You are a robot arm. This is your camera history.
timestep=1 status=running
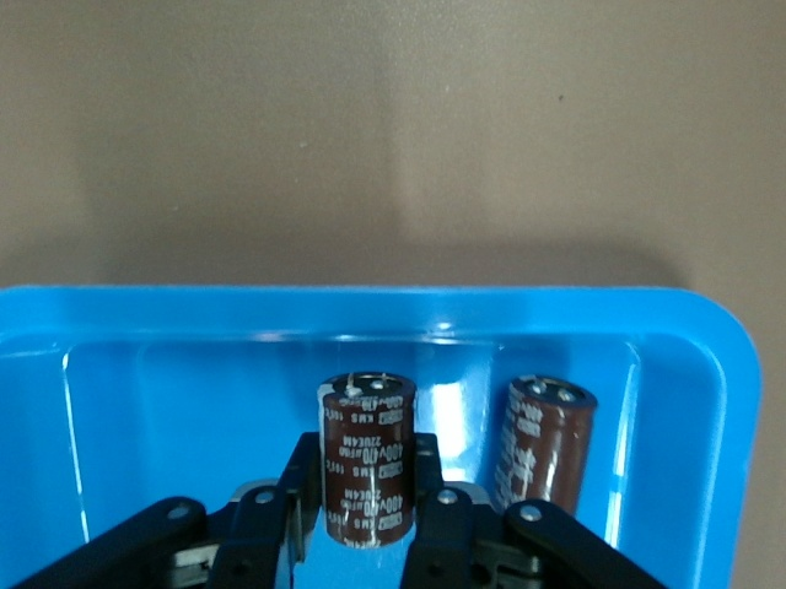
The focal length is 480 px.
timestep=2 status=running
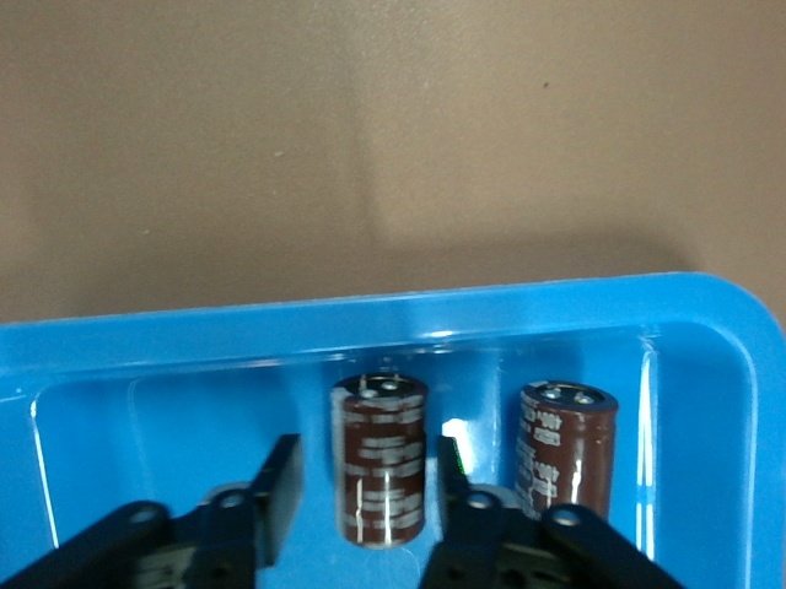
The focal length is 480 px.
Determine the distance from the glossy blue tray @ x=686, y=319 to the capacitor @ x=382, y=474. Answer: 9.8 cm.
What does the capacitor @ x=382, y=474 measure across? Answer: 2.8 cm.
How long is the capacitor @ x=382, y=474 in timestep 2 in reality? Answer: 5.2 cm.
